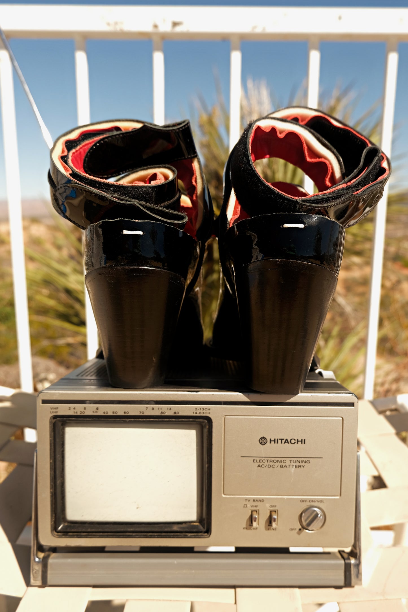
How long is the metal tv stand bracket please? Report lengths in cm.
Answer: approx. 24.6 cm
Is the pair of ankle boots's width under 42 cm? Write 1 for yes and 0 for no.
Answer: 1
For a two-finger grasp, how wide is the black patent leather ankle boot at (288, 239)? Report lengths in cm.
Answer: approx. 9.4 cm
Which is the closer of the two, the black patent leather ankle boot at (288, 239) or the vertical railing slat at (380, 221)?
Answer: the black patent leather ankle boot
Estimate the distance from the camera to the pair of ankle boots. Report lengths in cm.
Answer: approx. 34.9 cm
